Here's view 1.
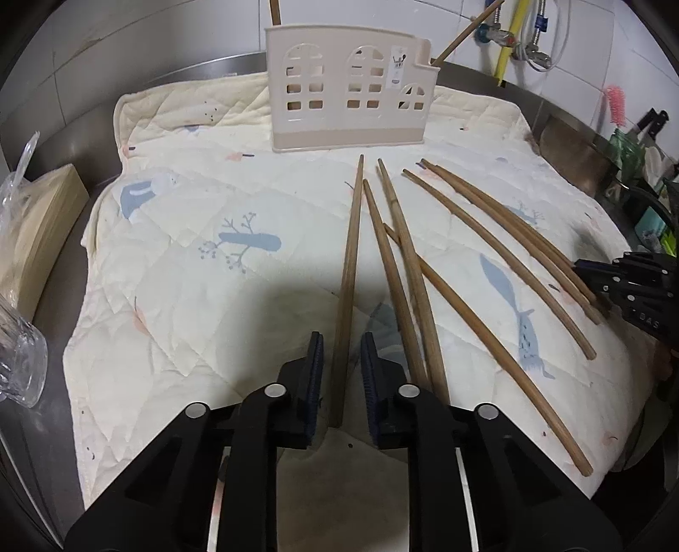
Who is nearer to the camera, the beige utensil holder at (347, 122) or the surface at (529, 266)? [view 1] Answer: The surface at (529, 266)
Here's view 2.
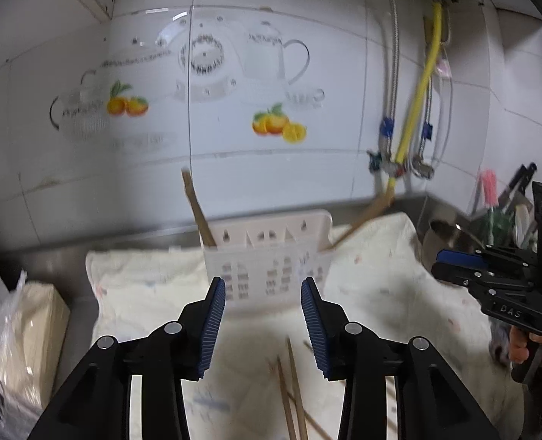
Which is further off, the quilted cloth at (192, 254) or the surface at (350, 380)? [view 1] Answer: The quilted cloth at (192, 254)
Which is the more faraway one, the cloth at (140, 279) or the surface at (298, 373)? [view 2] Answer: The cloth at (140, 279)
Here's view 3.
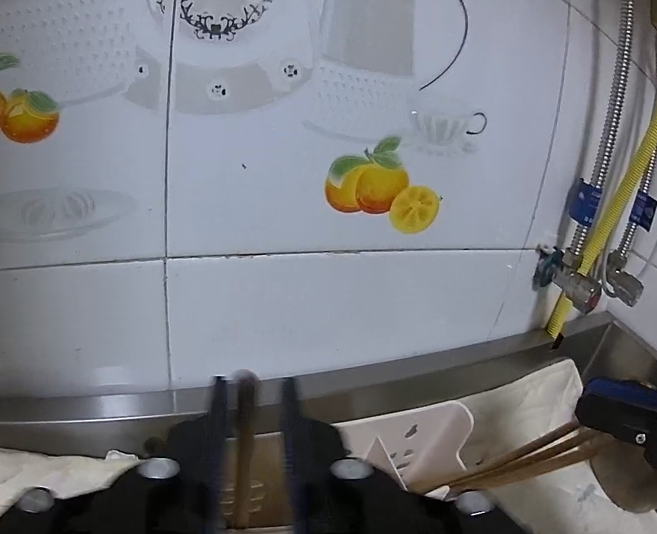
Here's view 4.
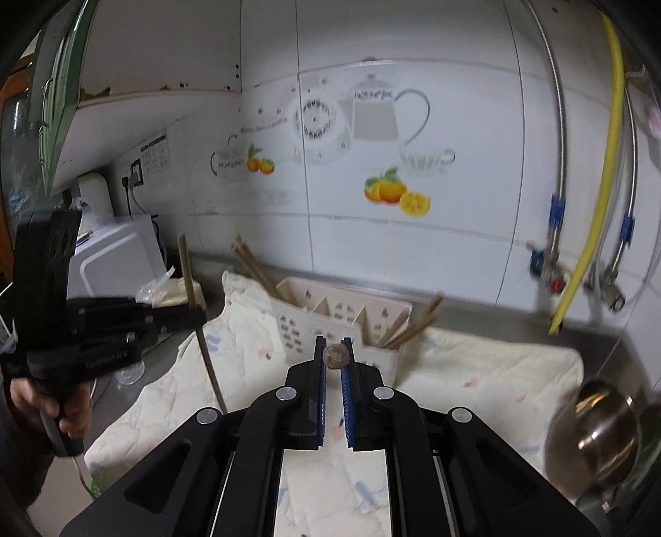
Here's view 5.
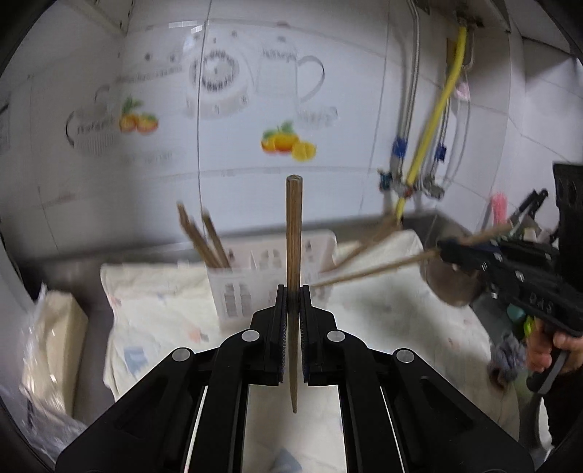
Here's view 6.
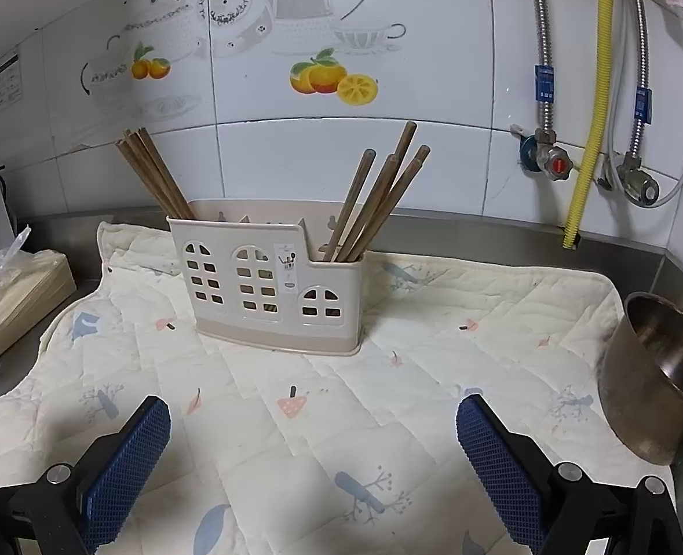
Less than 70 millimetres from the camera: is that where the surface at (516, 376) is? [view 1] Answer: No
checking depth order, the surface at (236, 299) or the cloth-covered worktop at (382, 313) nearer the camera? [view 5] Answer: The surface at (236, 299)
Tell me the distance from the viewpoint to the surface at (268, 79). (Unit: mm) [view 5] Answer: 277 millimetres
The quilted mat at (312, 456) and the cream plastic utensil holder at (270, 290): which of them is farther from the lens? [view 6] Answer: The cream plastic utensil holder
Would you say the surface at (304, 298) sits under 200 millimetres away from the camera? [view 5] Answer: Yes
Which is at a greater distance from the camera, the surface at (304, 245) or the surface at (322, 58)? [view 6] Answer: The surface at (322, 58)
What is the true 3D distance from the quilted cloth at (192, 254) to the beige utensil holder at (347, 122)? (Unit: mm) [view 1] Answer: 204 millimetres
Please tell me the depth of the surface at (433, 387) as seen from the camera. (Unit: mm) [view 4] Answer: 354 millimetres
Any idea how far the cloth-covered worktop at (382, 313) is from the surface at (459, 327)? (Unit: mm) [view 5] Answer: 193 millimetres
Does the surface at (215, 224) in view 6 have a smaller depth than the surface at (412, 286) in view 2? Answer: Yes
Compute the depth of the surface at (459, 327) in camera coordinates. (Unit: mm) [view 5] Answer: 355 millimetres
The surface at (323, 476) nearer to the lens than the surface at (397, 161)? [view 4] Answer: Yes
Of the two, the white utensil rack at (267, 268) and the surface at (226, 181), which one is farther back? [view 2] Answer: The surface at (226, 181)
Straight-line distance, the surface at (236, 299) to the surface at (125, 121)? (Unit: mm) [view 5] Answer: 309 millimetres
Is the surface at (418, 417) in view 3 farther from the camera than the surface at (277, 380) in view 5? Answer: Yes
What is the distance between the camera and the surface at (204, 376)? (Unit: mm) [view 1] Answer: 113 millimetres
